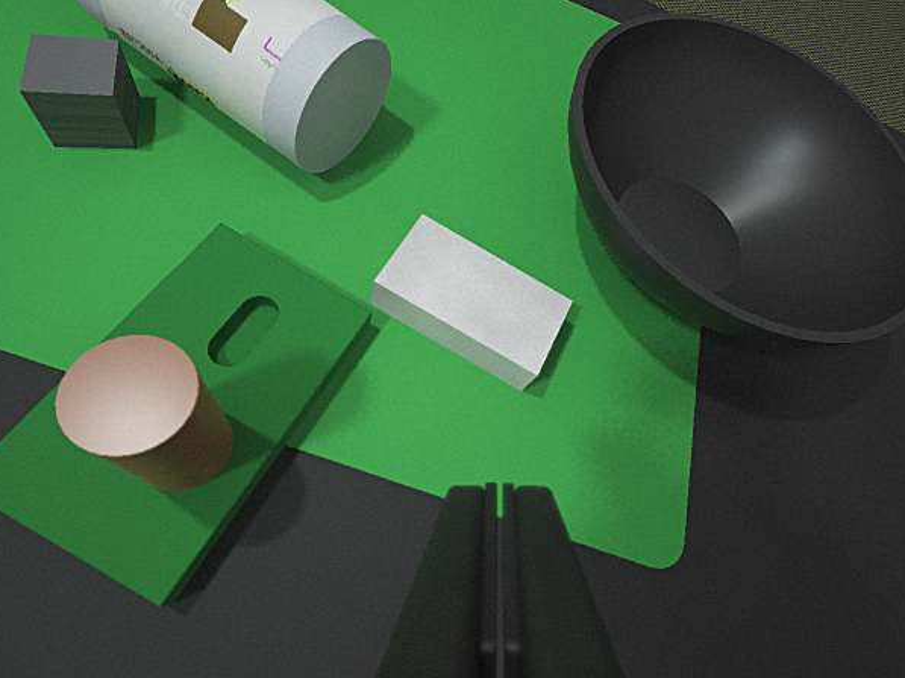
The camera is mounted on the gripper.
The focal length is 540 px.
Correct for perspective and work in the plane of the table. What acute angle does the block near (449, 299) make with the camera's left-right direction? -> roughly 28 degrees
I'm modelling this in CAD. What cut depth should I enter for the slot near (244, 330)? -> roughly 0.3 in
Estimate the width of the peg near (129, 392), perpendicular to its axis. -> roughly 1.1 in
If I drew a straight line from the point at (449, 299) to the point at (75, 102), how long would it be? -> roughly 5.9 in
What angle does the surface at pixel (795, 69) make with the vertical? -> roughly 11 degrees
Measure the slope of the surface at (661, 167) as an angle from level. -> roughly 40 degrees
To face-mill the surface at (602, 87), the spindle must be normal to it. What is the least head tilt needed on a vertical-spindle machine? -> roughly 60 degrees
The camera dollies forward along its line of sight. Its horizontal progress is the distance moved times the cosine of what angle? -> roughly 64 degrees
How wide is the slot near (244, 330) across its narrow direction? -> roughly 0.5 in
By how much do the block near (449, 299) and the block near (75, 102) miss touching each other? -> roughly 4.4 in
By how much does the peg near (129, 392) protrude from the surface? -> roughly 2.1 in
